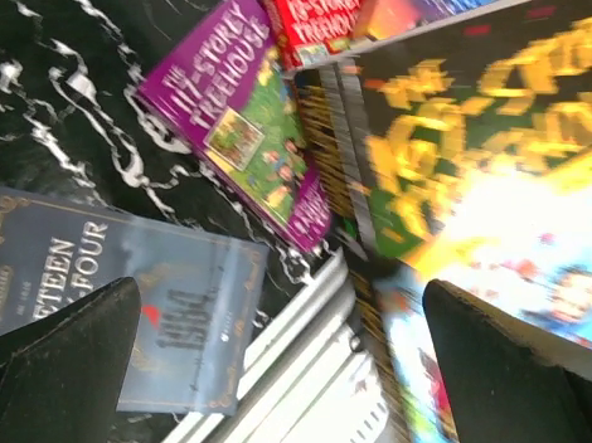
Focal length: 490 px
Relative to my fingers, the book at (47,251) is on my left.
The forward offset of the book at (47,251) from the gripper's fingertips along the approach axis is 12.2 centimetres.
